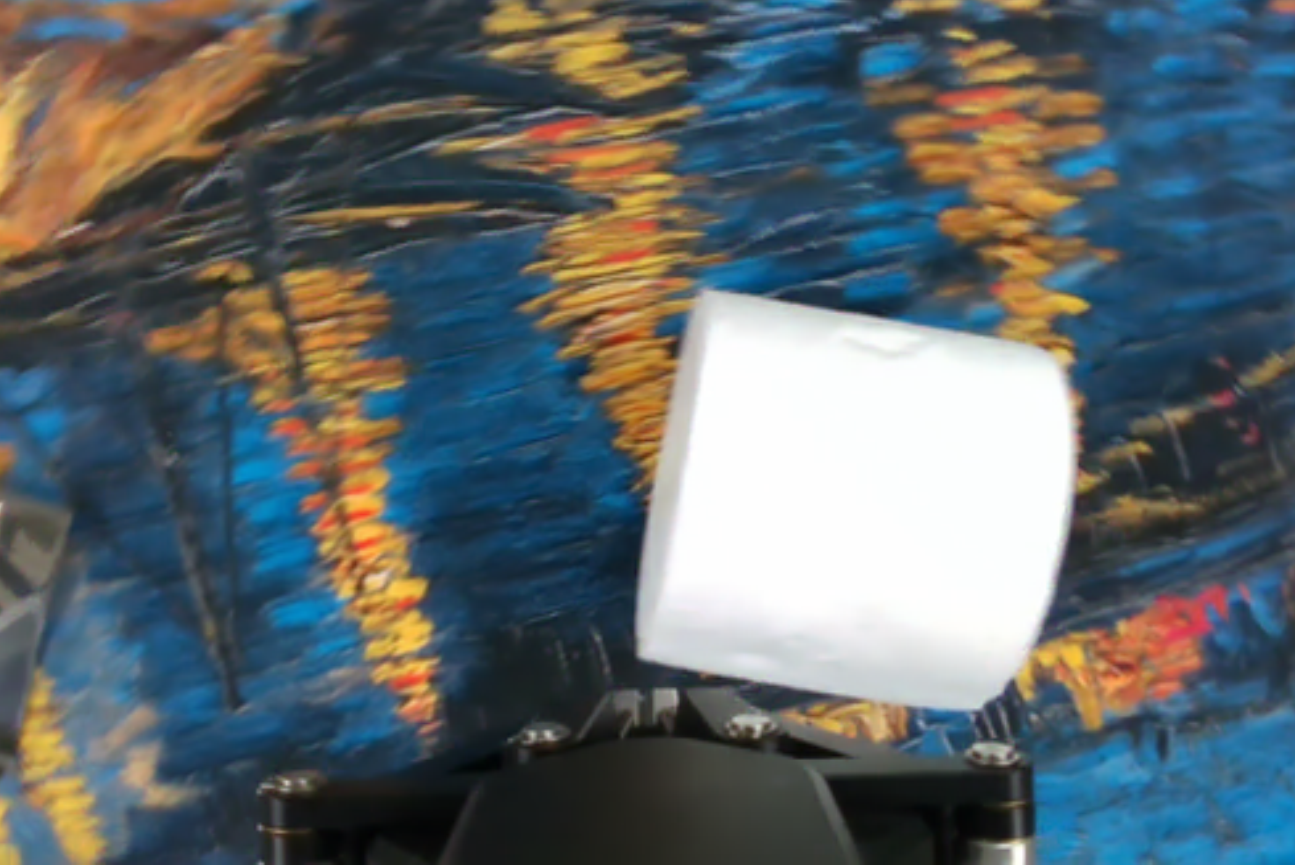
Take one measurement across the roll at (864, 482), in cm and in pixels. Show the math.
True size ≈ 11.2 cm
Edge pixels: (829, 691), (892, 324)
Size in the image = √((892 − 829)² + (691 − 324)²) = 372 px
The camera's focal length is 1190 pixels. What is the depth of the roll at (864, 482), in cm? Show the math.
Depth = focal length × true size / size in the image = 1190 × 11.2 / 372 = 35.8 cm
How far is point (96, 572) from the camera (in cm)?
42.8
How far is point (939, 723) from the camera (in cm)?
44.1
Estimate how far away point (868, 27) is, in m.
0.420
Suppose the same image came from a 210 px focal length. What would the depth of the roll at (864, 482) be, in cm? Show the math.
Depth = focal length × true size / size in the image = 210 × 11.2 / 372 = 6.3 cm
